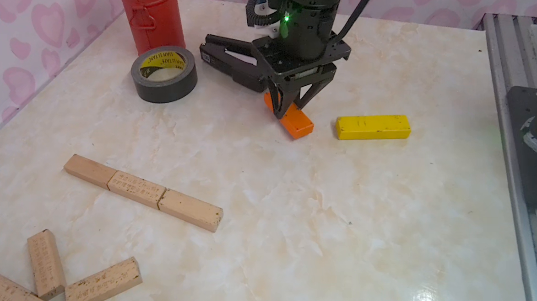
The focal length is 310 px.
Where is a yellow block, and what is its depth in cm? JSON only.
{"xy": [360, 128], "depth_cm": 40.7}
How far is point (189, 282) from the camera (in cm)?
32.7
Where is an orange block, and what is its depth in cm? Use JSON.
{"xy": [296, 122], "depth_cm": 41.5}
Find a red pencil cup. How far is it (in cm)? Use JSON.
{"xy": [150, 7], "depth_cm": 48.0}
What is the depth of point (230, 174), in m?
0.403
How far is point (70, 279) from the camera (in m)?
0.339
